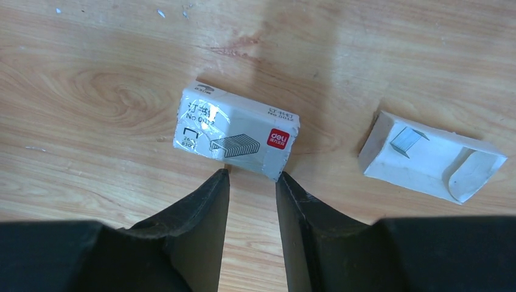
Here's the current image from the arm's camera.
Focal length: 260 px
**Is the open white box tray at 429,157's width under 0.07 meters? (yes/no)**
Yes

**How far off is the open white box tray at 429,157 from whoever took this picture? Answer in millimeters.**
Maybe 131 millimeters.

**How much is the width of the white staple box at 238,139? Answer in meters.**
0.032 meters wide.

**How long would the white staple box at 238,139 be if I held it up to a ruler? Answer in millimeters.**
It comes to about 53 millimeters.

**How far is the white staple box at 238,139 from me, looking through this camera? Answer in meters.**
It's 0.119 meters away.

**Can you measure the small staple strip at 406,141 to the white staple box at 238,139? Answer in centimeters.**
Somewhere around 8.3 centimeters.

